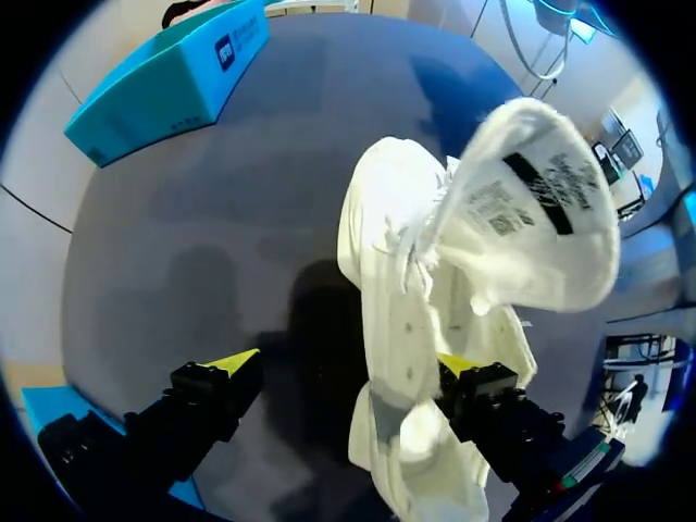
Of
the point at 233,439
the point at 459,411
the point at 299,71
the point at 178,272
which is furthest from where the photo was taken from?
the point at 299,71

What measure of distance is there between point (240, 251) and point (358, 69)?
1.109 ft

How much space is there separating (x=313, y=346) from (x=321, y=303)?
35 millimetres

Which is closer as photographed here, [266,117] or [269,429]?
[269,429]

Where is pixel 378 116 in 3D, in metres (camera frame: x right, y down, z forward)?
(0.041, -0.185, 0.239)

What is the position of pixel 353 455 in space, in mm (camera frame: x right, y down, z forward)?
(7, 161, 148)

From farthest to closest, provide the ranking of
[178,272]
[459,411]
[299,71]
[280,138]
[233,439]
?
[299,71], [280,138], [178,272], [233,439], [459,411]

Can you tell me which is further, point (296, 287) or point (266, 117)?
point (266, 117)

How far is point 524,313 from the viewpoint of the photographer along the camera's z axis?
189 mm

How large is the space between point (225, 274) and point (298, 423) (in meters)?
0.143

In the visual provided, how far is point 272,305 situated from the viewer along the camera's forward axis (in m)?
0.180

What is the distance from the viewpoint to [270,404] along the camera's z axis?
159mm

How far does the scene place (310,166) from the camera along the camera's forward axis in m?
0.214

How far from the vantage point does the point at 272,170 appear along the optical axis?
0.694 ft

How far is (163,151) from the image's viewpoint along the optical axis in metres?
0.217

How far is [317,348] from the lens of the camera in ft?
0.572

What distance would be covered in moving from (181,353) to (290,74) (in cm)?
40.1

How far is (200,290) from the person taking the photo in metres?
0.179

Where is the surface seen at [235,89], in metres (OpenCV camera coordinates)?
(-0.172, -0.277, 0.249)

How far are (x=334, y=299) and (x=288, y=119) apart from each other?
21.9 centimetres

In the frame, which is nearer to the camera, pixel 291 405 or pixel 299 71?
pixel 291 405

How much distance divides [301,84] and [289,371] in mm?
360

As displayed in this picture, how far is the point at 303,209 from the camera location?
0.202m
